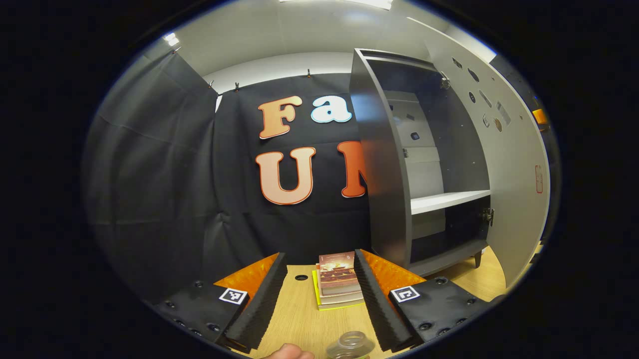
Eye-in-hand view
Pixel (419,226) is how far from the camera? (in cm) Maybe 53.7 cm.
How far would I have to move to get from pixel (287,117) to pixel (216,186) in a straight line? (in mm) The distance is about 589 mm.
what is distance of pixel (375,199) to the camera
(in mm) Looks like 542 mm.
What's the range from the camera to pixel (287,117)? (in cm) It's about 83.4 cm away.
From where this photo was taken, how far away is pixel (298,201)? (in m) Pixel (298,201) sits about 0.783 m away.
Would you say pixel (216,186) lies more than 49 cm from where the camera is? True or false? True
